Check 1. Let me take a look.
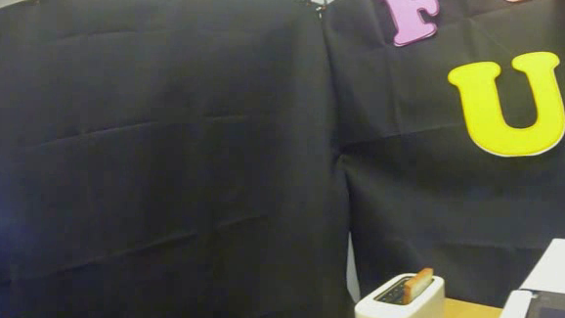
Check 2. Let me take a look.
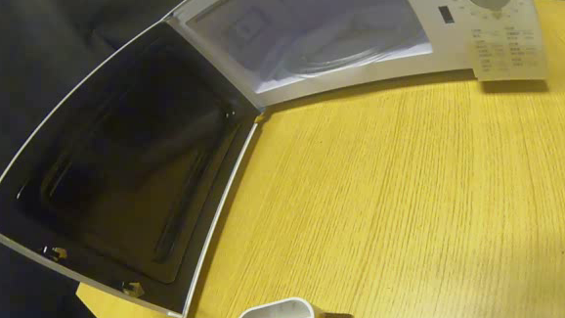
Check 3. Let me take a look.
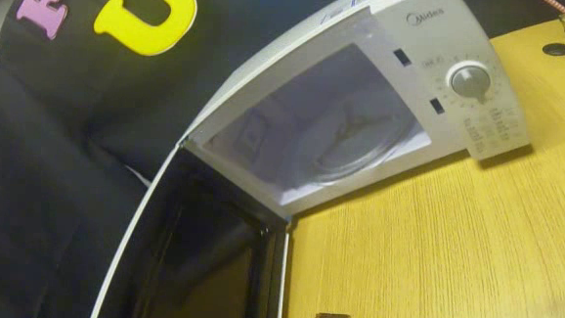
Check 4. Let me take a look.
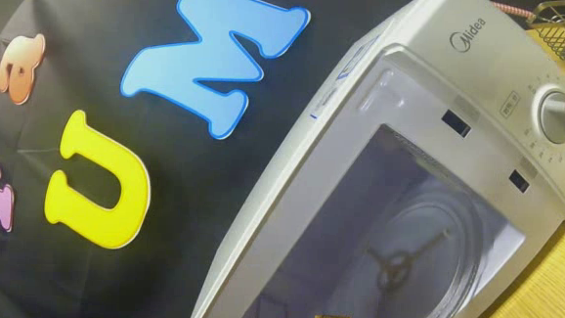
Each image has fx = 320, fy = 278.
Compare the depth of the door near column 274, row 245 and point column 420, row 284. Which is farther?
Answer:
Point column 420, row 284
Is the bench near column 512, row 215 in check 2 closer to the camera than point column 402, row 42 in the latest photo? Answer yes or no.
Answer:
No
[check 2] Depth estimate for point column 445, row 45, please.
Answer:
28.5 cm
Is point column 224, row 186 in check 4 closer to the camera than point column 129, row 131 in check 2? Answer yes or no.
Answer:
No
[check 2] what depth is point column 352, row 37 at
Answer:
42.2 cm
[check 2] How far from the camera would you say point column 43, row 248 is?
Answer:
20.0 cm
